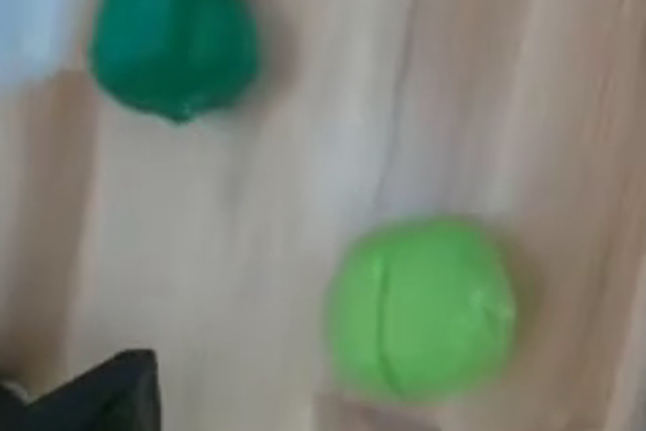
Seen from the camera, in which direction would pushing the dark green fruit located at (170, 20) sideways first bring it nearer to the light green round fruit located at (421, 306): left or right?
Options: right | left
Answer:
right
Looking at this photo's reflection in a mirror, which side of the picture is the dark green fruit located at (170, 20) on, right or left?
Options: left | right
Answer:
right
